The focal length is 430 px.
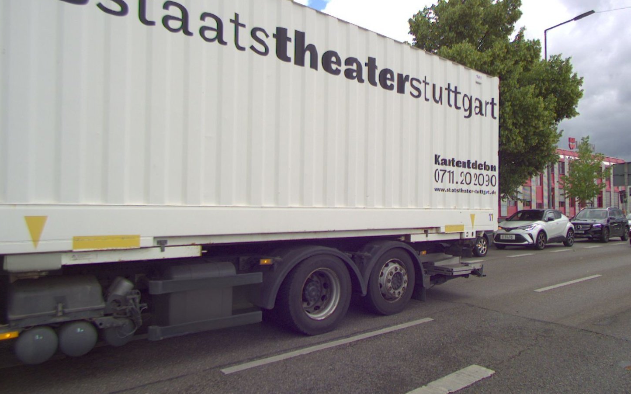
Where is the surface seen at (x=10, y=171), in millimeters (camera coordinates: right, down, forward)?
(-2244, -184, 3337)

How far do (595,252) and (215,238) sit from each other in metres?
13.7

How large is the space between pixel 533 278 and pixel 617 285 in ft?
4.86

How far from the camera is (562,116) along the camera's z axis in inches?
751

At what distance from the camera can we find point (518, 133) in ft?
53.6

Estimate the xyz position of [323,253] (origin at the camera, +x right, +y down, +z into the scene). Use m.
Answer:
(0.10, 0.63, 5.05)

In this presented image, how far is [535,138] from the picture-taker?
55.0ft

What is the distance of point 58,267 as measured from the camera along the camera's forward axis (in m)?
3.55

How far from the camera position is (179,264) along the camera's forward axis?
182 inches

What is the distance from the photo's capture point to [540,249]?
590 inches

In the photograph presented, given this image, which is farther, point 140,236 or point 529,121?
point 529,121

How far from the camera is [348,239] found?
6.42m

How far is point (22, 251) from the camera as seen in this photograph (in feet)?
11.1

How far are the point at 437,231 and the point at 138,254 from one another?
4.28 m

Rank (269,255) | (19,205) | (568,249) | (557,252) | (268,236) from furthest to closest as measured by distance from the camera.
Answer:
(568,249) → (557,252) → (269,255) → (268,236) → (19,205)

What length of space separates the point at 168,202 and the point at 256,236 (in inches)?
39.9

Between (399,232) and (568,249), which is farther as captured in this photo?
(568,249)

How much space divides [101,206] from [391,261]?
373 centimetres

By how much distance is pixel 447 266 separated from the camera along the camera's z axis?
685cm

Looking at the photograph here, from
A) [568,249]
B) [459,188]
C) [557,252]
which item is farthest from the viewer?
[568,249]

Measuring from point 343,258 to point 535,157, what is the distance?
18748 mm

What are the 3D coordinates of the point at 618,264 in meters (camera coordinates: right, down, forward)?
(7.56, 1.63, 10.38)

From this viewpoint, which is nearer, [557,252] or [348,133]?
[348,133]
